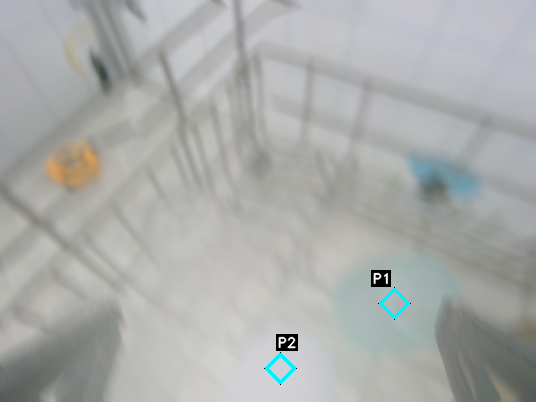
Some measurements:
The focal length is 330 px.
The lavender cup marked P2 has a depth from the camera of two hundred nine millimetres.
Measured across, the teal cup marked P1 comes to sixty-four millimetres.
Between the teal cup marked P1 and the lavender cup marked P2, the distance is eighty-four millimetres.
